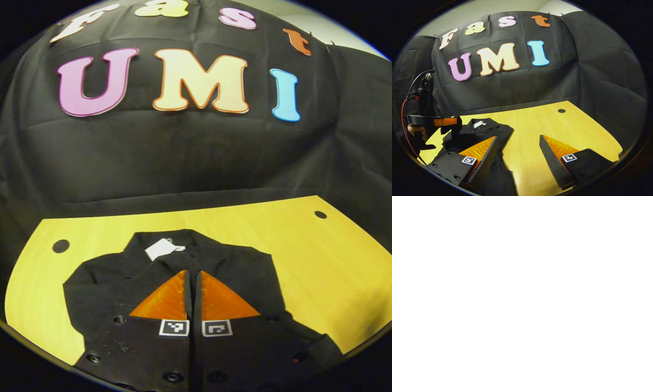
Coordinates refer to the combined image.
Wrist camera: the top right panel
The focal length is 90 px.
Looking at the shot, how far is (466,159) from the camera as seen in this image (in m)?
0.054

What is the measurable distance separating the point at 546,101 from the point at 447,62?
119.9cm

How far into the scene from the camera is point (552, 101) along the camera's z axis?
35.56 inches

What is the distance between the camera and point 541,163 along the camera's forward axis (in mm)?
208

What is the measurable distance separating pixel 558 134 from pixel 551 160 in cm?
29.9

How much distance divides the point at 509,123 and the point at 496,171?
34.3 centimetres

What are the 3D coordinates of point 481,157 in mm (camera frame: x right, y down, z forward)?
(-45, 75, 72)

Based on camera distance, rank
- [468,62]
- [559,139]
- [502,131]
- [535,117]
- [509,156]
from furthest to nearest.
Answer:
[468,62] → [535,117] → [502,131] → [559,139] → [509,156]

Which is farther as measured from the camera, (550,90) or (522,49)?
(550,90)

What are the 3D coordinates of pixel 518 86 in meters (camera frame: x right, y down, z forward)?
(-0.040, -0.117, 0.825)

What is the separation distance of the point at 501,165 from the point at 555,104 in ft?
1.935

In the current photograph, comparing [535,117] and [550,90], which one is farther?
[550,90]

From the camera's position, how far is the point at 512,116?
58.3 cm

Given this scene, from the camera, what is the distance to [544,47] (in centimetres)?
70.6

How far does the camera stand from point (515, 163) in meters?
0.219

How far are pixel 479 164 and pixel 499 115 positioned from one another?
0.586m

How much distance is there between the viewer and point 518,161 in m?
0.229

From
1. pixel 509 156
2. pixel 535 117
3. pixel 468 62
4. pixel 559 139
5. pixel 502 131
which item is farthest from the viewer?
pixel 468 62

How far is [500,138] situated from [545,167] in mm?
245

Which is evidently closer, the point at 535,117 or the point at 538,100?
the point at 535,117

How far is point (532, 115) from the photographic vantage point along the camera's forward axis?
1.813 ft

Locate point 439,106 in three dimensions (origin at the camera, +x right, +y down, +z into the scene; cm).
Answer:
(-108.7, 9.3, 78.2)

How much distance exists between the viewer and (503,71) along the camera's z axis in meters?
0.764
